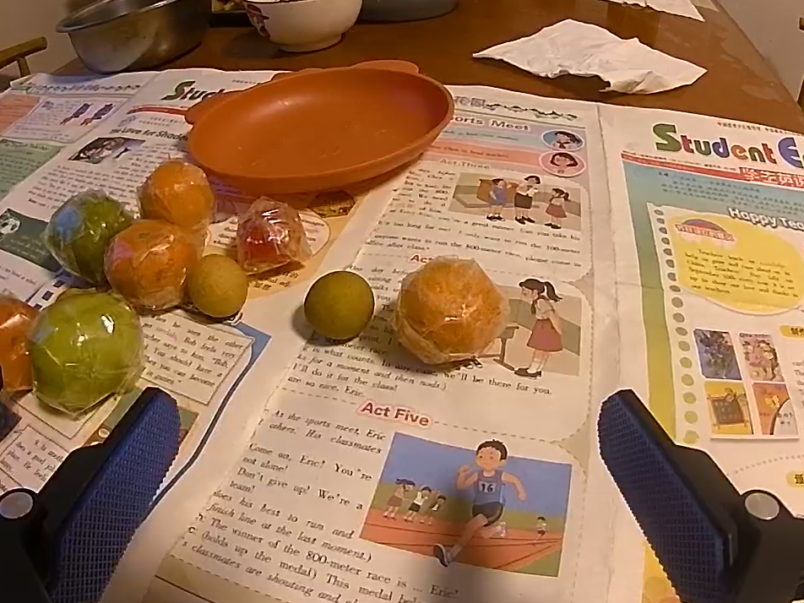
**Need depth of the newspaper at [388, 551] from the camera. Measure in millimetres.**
I'd estimate 138 mm.

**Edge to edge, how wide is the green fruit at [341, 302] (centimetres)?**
About 2.7 cm across.

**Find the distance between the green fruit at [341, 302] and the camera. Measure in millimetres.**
Its depth is about 192 mm.

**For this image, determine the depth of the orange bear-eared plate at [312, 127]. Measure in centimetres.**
It's 32.5 cm away.

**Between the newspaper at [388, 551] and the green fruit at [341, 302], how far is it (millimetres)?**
That's roughly 91 mm.

